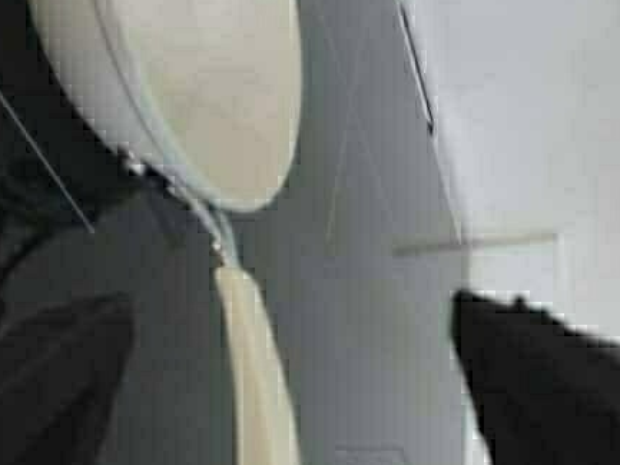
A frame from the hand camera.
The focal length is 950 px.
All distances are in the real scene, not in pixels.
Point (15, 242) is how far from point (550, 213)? 78.5 centimetres
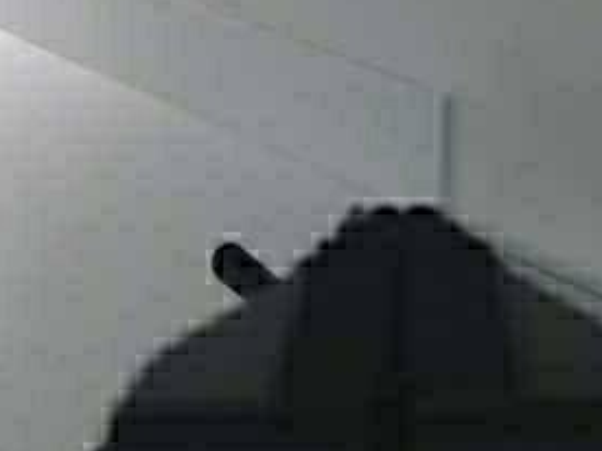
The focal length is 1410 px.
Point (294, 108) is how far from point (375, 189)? 9.0 centimetres
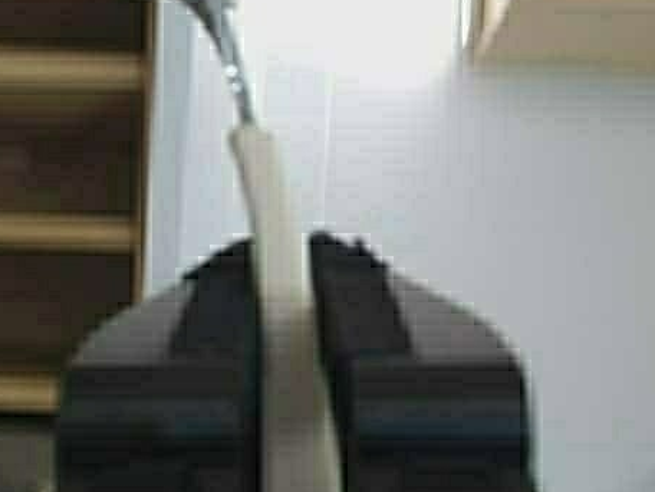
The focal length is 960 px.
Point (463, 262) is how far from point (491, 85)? 26.2 centimetres
